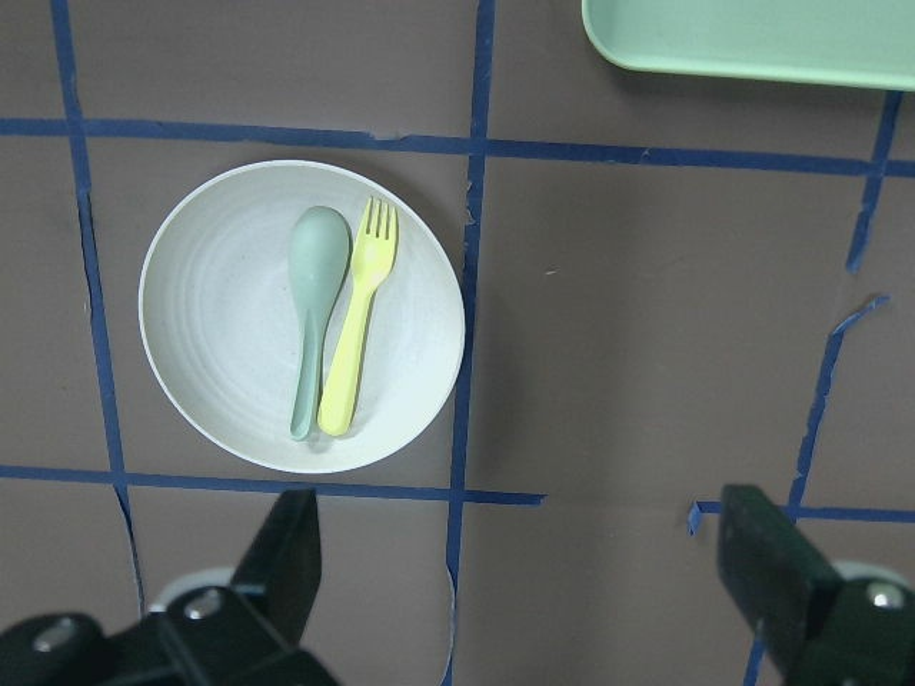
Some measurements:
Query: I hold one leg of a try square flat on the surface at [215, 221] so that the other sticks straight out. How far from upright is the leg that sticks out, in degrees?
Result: 35
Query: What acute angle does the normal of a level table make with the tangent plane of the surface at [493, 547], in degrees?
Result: 90
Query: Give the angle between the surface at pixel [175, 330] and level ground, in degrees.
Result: 37
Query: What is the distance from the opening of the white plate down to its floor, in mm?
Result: 26
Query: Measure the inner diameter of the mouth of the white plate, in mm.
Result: 184
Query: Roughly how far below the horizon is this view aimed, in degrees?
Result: 71
